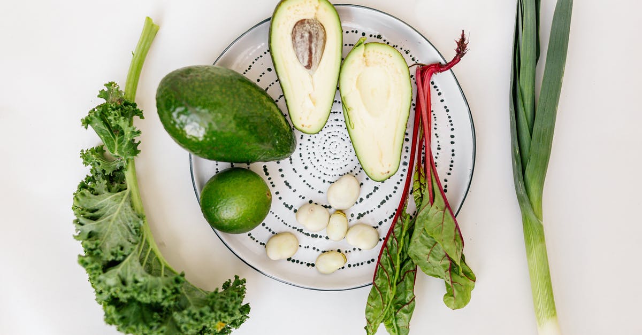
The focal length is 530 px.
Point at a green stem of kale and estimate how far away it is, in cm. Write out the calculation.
Position in the image: (132, 98)
Edges: (145, 18), (169, 269)
Size in the image = √((169 − 145)² + (269 − 18)²) = 252 px
Actual size ≈ 21.3 cm
Distance from the camera = focal length × actual size ÷ size in the image = 530 × 21.3 ÷ 252 = 44.8 cm
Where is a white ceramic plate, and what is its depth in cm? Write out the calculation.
Position in the image: (340, 156)
Edges: (261, 272), (423, 37)
Size in the image = √((423 − 261)² + (272 − 37)²) = 285 px
Actual size ≈ 24.7 cm
Distance from the camera = focal length × actual size ÷ size in the image = 530 × 24.7 ÷ 285 = 45.9 cm
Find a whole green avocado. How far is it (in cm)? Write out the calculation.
Position in the image: (222, 115)
Edges: (158, 87), (295, 147)
Size in the image = √((295 − 158)² + (147 − 87)²) = 150 px
Actual size ≈ 11.0 cm
Distance from the camera = focal length × actual size ÷ size in the image = 530 × 11.0 ÷ 150 = 38.9 cm
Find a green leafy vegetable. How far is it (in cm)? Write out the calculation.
Position in the image: (129, 233)
Edges: (98, 95), (167, 331)
Size in the image = √((167 − 98)² + (331 − 95)²) = 246 px
Actual size ≈ 19.2 cm
Distance from the camera = focal length × actual size ÷ size in the image = 530 × 19.2 ÷ 246 = 41.4 cm
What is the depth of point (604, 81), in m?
0.484
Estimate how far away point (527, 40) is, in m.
0.445
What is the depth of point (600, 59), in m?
0.484
